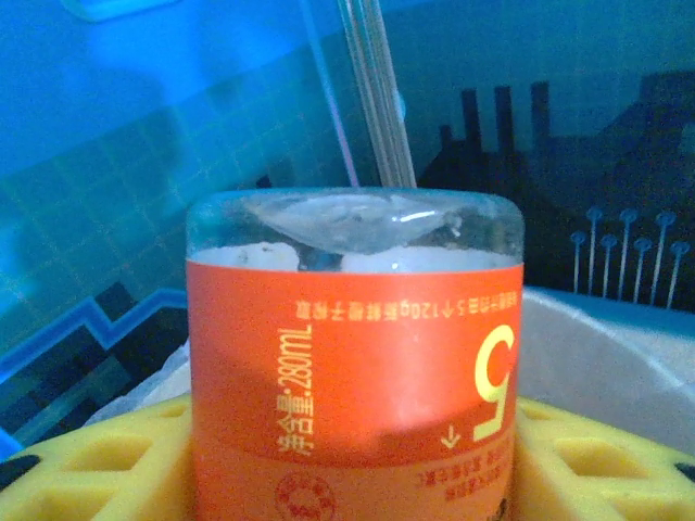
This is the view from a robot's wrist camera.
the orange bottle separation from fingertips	42 millimetres.
